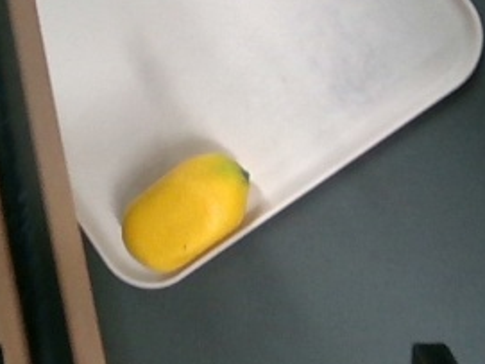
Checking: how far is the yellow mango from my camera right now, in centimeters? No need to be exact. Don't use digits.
Thirty-eight centimetres.
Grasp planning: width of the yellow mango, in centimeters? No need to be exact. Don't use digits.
Five centimetres.
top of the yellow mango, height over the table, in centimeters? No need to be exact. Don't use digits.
Five centimetres.
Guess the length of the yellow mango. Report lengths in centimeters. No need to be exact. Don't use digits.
Eight centimetres.
